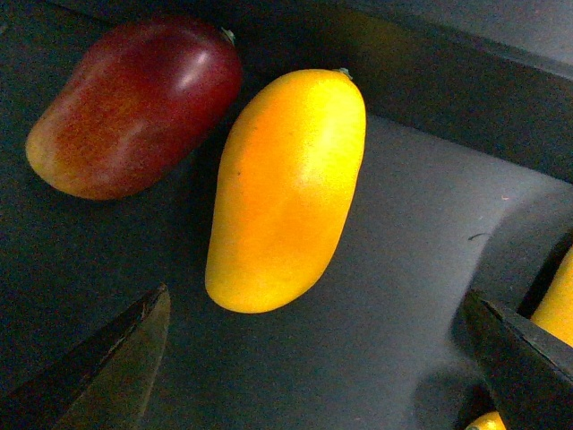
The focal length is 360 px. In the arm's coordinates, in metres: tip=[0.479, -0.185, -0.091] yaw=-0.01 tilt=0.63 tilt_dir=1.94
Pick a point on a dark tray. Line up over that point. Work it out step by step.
Dark tray: at (421, 269)
Going straight down, the gripper lands at: (345, 271)
Error right in the image: about 0.039 m
Error up in the image: about 0.001 m
Image right, in the arm's axes = (cos(yaw), sin(yaw)) = (cos(-0.01), sin(-0.01)) = (1.000, -0.010)
Image up, in the arm's axes = (-sin(yaw), cos(yaw)) = (0.010, 1.000)
Move = error right * image right + error up * image up = 0.039 * (1.000, -0.010) + 0.001 * (0.010, 1.000) = (0.039, 0.001) m
New position = tip + move = (0.479, -0.185) + (0.039, 0.001) = (0.518, -0.184) m
Length of the move = sqrt(0.039^2 + 0.001^2) = 0.039 m
Already lined up (within 0.02 m)? 0.039 >= 0.02, so no
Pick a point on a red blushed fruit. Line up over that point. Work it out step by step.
Red blushed fruit: at (134, 107)
Going straight down, the gripper lands at: (345, 271)
Error right in the image: about -0.084 m
Error up in the image: about 0.071 m
Image right, in the arm's axes = (cos(yaw), sin(yaw)) = (cos(-0.01), sin(-0.01)) = (1.000, -0.010)
Image up, in the arm's axes = (-sin(yaw), cos(yaw)) = (0.010, 1.000)
Move = error right * image right + error up * image up = -0.084 * (1.000, -0.010) + 0.071 * (0.010, 1.000) = (-0.083, 0.072) m
New position = tip + move = (0.479, -0.185) + (-0.083, 0.072) = (0.396, -0.113) m
Length of the move = sqrt((-0.083)^2 + 0.072^2) = 0.110 m
Already lined up (within 0.02 m)? 0.110 >= 0.02, so no
